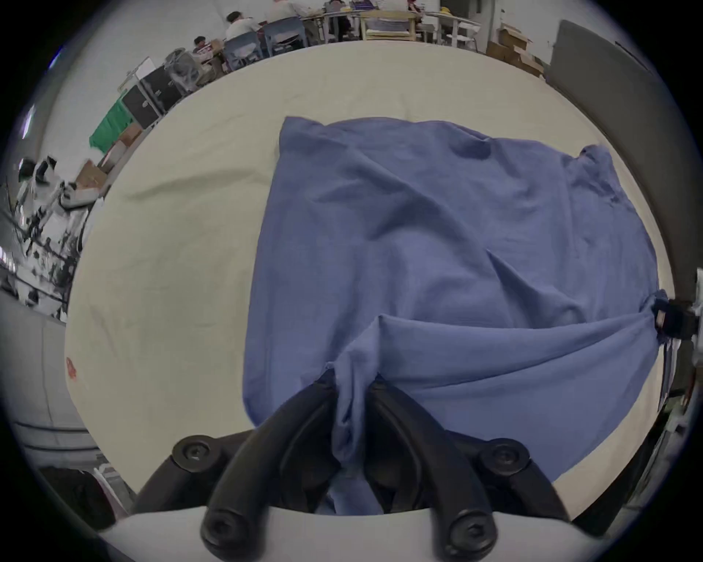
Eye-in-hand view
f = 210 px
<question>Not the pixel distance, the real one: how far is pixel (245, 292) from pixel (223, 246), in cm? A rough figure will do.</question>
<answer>5 cm</answer>
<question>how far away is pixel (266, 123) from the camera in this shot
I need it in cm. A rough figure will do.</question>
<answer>23 cm</answer>
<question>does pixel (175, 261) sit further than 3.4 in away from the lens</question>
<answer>yes</answer>
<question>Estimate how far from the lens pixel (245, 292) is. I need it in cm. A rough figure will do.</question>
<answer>14 cm</answer>
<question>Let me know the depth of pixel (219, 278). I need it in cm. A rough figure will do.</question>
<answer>15 cm</answer>
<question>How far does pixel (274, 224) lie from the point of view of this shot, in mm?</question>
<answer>173 mm</answer>
